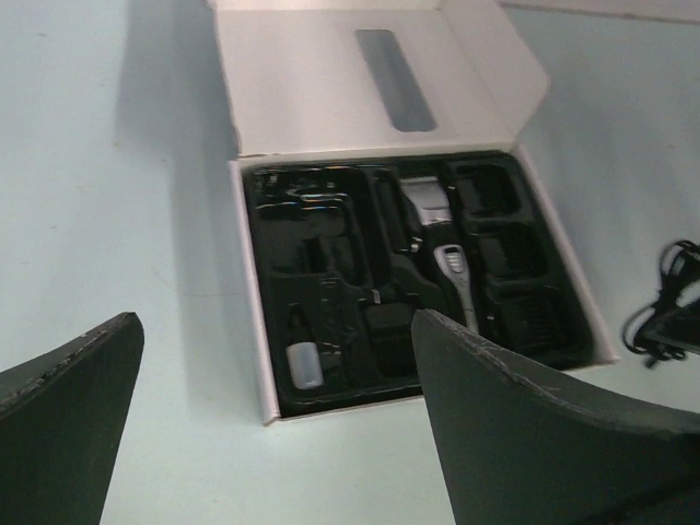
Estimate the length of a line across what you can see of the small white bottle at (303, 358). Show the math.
Actual size ≈ 5.5 cm
Edge pixels: (294, 313), (309, 388)
Size in pixels = √((309 - 294)² + (388 - 313)²) = 76 px
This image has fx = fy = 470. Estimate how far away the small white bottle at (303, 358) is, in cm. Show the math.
Depth = focal length × actual size / size in pixels = 470 × 5.5 / 76 = 34.0 cm
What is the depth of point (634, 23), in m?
0.631
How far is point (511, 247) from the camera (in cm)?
39.8
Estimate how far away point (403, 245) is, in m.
0.388
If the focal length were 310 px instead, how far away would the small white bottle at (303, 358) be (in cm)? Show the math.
Depth = focal length × actual size / size in pixels = 310 × 5.5 / 76 = 22.4 cm
